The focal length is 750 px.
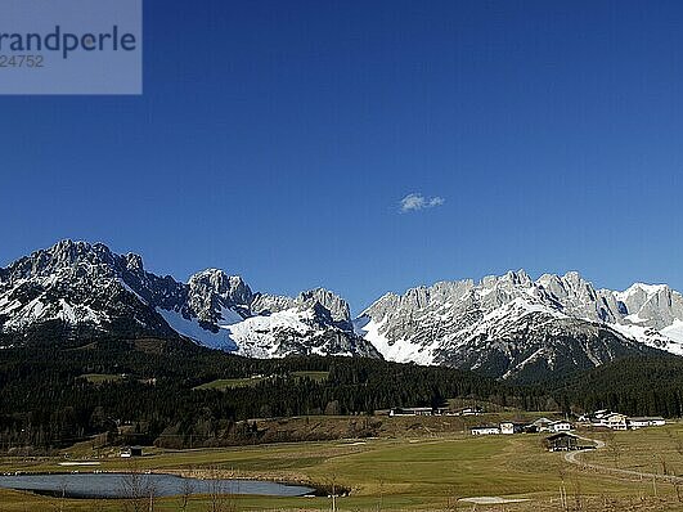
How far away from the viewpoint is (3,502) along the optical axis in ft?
256

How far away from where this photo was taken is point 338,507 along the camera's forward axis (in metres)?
66.3

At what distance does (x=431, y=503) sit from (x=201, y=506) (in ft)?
69.7

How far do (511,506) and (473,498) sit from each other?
9.45 metres

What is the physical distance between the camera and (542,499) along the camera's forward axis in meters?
64.0

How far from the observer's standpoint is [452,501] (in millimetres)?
66787

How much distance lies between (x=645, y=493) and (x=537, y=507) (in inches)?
492

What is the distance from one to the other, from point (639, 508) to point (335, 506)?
25771 mm

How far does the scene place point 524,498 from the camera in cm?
6710

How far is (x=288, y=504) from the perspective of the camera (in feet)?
232

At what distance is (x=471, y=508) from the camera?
196ft

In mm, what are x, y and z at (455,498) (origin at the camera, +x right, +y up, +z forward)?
(10610, -22477, 69482)

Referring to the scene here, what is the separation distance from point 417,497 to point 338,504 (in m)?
8.69

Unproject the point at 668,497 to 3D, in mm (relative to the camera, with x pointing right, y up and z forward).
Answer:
(25611, -18903, 58905)

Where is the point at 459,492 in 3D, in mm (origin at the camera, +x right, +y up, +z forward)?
(11946, -23832, 75683)

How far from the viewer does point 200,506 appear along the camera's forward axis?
69381mm

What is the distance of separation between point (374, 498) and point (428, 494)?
5.41 m

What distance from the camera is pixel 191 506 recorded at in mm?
69747
